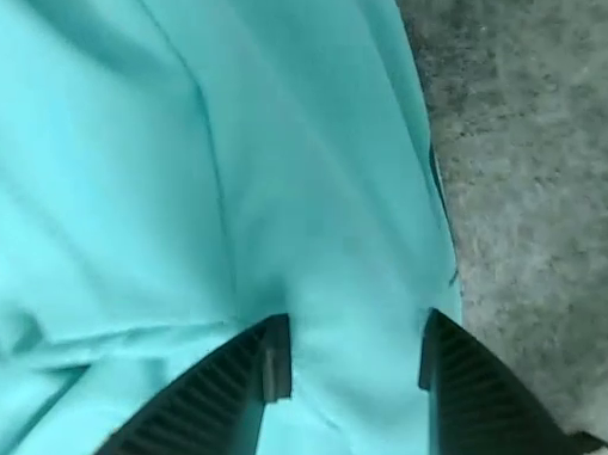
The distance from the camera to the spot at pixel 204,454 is eighty-seven millimetres.
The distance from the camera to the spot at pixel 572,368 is one hundred eighty-six millimetres.
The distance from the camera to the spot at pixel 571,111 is one hundred fifty-two millimetres.
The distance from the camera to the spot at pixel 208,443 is ninety millimetres.
